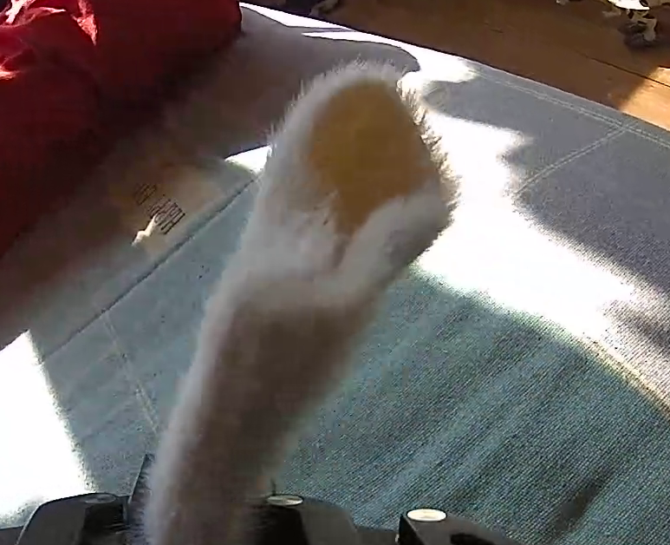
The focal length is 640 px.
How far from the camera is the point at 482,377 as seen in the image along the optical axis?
0.288 m

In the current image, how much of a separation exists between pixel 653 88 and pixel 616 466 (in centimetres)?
110.8

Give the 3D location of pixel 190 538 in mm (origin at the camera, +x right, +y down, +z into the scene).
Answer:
(-20, 38, 85)

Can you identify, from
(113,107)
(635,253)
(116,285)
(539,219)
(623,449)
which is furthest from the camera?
(113,107)

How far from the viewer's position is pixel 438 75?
0.497m

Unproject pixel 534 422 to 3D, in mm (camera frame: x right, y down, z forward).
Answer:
(87, 61, 262)

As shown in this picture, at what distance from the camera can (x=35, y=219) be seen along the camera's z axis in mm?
623

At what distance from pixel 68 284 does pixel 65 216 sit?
11.8cm

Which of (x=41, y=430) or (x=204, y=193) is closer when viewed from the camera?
(x=41, y=430)

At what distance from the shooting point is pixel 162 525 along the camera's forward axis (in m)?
0.085

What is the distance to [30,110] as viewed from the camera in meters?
0.581

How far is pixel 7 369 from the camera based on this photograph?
0.463 m

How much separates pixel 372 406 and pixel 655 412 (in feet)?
0.436

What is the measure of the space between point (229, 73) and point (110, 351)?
1.139ft

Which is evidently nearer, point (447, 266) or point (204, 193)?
point (447, 266)

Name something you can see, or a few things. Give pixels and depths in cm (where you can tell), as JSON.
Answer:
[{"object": "cuff", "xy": [328, 246]}, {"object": "wooden floor", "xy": [648, 72], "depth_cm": 114.8}]

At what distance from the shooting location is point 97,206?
1.889ft

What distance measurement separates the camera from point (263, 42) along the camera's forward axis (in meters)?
0.667
